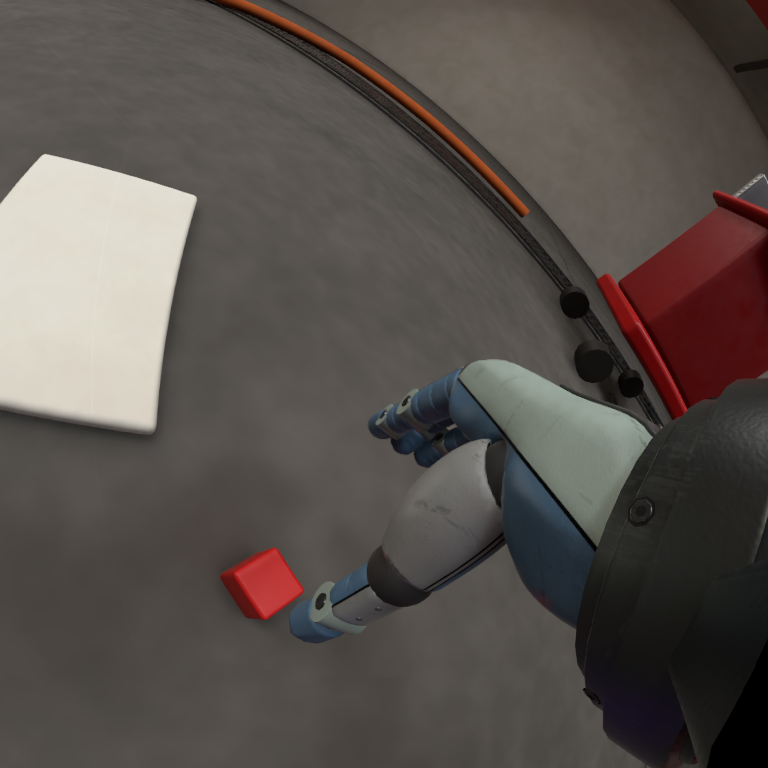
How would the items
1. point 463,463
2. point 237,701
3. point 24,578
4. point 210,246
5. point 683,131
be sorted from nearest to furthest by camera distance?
point 463,463 < point 24,578 < point 237,701 < point 210,246 < point 683,131

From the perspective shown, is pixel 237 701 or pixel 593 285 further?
pixel 593 285

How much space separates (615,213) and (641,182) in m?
0.758

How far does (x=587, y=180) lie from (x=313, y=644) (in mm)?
6739

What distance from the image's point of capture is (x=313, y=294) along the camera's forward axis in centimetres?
40.9

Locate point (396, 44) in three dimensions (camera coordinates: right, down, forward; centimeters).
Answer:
(20.5, -557.2, 434.1)

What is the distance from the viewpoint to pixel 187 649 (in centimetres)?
16.4

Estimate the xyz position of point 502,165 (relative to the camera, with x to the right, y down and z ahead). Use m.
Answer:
(1.928, -3.556, 5.155)

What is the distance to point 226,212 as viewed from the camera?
38.2 cm

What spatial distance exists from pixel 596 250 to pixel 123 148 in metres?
6.871

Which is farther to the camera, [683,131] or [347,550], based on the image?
[683,131]

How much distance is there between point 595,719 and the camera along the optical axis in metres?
0.333

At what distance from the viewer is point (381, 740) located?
19.3cm

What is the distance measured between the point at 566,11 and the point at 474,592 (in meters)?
7.159

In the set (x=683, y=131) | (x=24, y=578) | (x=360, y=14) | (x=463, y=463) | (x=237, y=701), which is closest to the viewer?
(x=463, y=463)

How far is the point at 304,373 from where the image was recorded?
0.343 m

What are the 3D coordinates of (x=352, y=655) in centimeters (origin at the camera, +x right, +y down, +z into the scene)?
(-2.3, 20.2, 22.7)

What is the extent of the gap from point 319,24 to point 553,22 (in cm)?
358.0

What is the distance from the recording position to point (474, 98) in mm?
4638

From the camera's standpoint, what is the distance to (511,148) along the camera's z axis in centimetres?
498.0

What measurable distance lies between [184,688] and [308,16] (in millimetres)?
7180

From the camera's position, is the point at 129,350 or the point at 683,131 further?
the point at 683,131

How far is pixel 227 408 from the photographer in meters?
0.272
